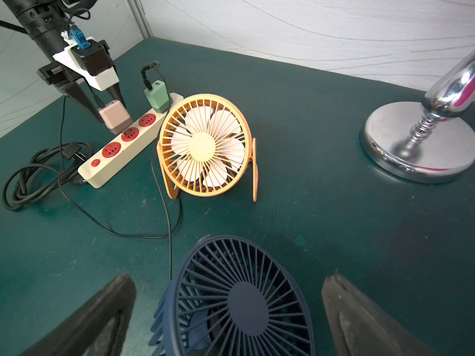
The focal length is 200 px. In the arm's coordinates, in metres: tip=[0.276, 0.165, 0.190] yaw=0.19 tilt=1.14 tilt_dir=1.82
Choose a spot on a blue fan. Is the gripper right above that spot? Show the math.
Blue fan: pixel (233, 308)
Spot straight below the gripper: (237, 311)
Error right in the image ≈ -0.003 m
Error up in the image ≈ 0.002 m
Image right, in the arm's axes = (cos(yaw), sin(yaw)) = (cos(0.19), sin(0.19)) = (0.982, 0.189)
Image up, in the arm's axes = (-sin(yaw), cos(yaw)) = (-0.189, 0.982)
Move = error right * image right + error up * image up = -0.003 * (0.982, 0.189) + 0.002 * (-0.189, 0.982) = (-0.003, 0.001) m
Target = tip + move = (0.276, 0.165) + (-0.003, 0.001) = (0.273, 0.166) m
Length of the move = sqrt((-0.003)^2 + 0.001^2) = 0.003 m
Lined up (within 0.02 m)? 0.003 < 0.02, so yes
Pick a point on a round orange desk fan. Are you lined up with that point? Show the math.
Round orange desk fan: pixel (207, 144)
Spot straight below the gripper: (237, 311)
Error right in the image ≈ -0.037 m
Error up in the image ≈ 0.189 m
Image right, in the arm's axes = (cos(yaw), sin(yaw)) = (cos(0.19), sin(0.19)) = (0.982, 0.189)
Image up, in the arm's axes = (-sin(yaw), cos(yaw)) = (-0.189, 0.982)
Move = error right * image right + error up * image up = -0.037 * (0.982, 0.189) + 0.189 * (-0.189, 0.982) = (-0.072, 0.179) m
Target = tip + move = (0.276, 0.165) + (-0.072, 0.179) = (0.204, 0.344) m
Length of the move = sqrt((-0.072)^2 + 0.179^2) = 0.193 m
Lined up (within 0.02 m)? 0.193 >= 0.02, so no
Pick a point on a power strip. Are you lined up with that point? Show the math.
Power strip: pixel (118, 152)
Spot straight below the gripper: (237, 311)
Error right in the image ≈ -0.228 m
Error up in the image ≈ 0.251 m
Image right, in the arm's axes = (cos(yaw), sin(yaw)) = (cos(0.19), sin(0.19)) = (0.982, 0.189)
Image up, in the arm's axes = (-sin(yaw), cos(yaw)) = (-0.189, 0.982)
Move = error right * image right + error up * image up = -0.228 * (0.982, 0.189) + 0.251 * (-0.189, 0.982) = (-0.271, 0.203) m
Target = tip + move = (0.276, 0.165) + (-0.271, 0.203) = (0.005, 0.368) m
Length of the move = sqrt((-0.271)^2 + 0.203^2) = 0.339 m
Lined up (within 0.02 m)? 0.339 >= 0.02, so no
